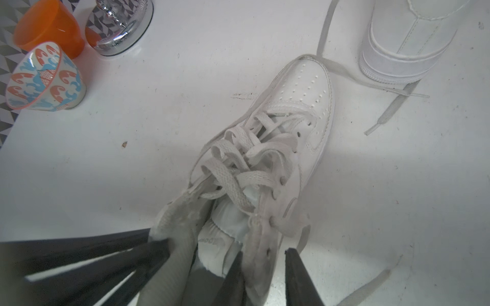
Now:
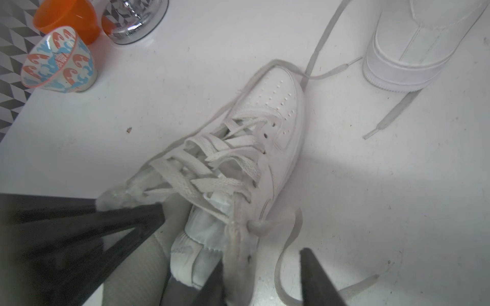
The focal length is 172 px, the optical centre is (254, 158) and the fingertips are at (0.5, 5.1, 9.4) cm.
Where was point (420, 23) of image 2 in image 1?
[418, 14]
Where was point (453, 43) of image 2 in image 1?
[451, 32]
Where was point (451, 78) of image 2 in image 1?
[449, 66]
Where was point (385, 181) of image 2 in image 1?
[390, 176]
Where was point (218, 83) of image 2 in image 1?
[212, 88]
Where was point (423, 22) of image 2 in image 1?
[421, 13]
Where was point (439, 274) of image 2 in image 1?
[452, 265]
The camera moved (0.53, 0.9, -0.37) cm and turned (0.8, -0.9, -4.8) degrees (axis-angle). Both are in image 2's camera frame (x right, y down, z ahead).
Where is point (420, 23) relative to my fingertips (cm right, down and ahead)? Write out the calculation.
In image 1: (418, 14)
Lens distortion: small
With the camera's turn undone = (418, 14) rotated by (-0.8, 0.9, 4.8) degrees = (433, 30)
Disparity in x = 433 − 420 = 13 px
Pixels from centre = 433 − 254 = 179 px
Depth = (focal length × move right − pixels from centre × move ahead) ÷ disparity = (172 × 0.53 − 179 × (-0.37)) ÷ 13 = (91.16 − (-66.23)) ÷ 13 = 157.39 ÷ 13 = 12.1 cm
Right of the camera ≈ 11.7 cm
Down from the camera ≈ -9.0 cm
Offset = (right, down, depth) − fingertips = (11.7, -9.0, 12.1) − (0.5, 5.1, 9.4) = (11.2, -14.1, 2.7) cm
Between the fingers? no
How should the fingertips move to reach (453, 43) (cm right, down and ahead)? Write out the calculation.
In image 1: (451, 32)
Lens distortion: small
With the camera's turn undone = (451, 32) rotated by (-0.8, 0.9, 4.8) degrees = (465, 50)
Disparity in x = 465 − 453 = 12 px
Pixels from centre = 465 − 254 = 211 px
Depth = (focal length × move right − pixels from centre × move ahead) ÷ disparity = (172 × 0.53 − 211 × (-0.37)) ÷ 12 = (91.16 − (-78.07)) ÷ 12 = 169.23 ÷ 12 = 14.1 cm
Right of the camera ≈ 16.4 cm
Down from the camera ≈ -9.0 cm
Offset = (right, down, depth) − fingertips = (16.4, -9.0, 14.1) − (0.5, 5.1, 9.4) = (15.9, -14.1, 4.7) cm
Between the fingers? no
